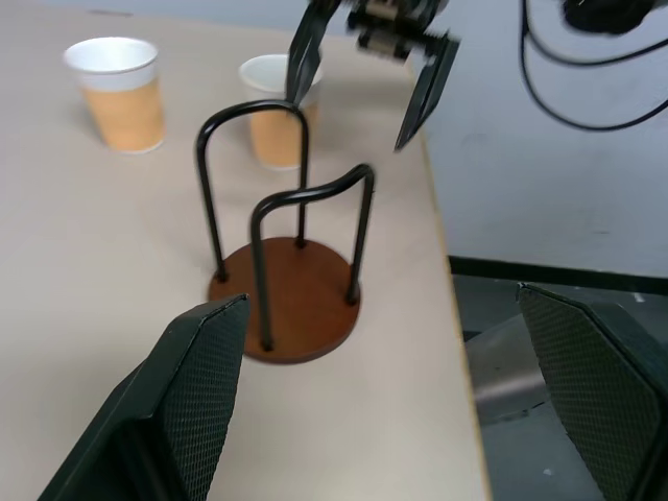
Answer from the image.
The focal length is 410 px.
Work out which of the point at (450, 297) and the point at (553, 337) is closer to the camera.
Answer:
point at (553, 337)
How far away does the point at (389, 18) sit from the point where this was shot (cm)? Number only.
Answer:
25.7
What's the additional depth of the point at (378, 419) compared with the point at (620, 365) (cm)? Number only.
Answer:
16.6
